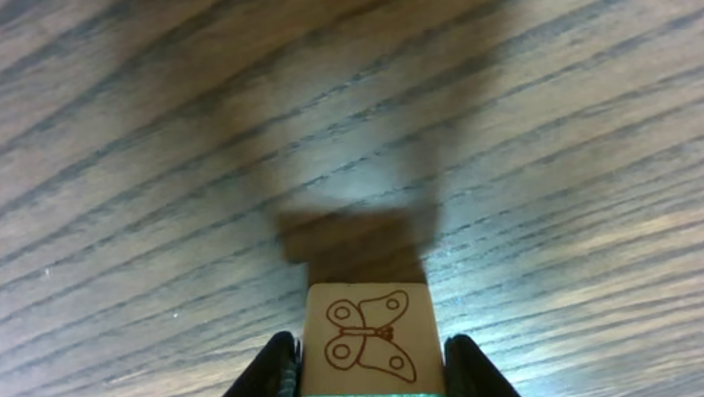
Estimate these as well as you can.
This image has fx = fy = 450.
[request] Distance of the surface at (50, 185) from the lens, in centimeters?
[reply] 9.6 cm
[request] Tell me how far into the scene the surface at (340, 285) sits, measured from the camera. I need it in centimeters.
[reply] 11.1 cm
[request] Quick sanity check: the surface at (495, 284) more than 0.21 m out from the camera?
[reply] No
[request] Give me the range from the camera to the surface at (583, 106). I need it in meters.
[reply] 0.086 m
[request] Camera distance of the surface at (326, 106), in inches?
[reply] 3.4 in
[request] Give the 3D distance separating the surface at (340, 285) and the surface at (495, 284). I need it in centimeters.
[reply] 3.9 cm
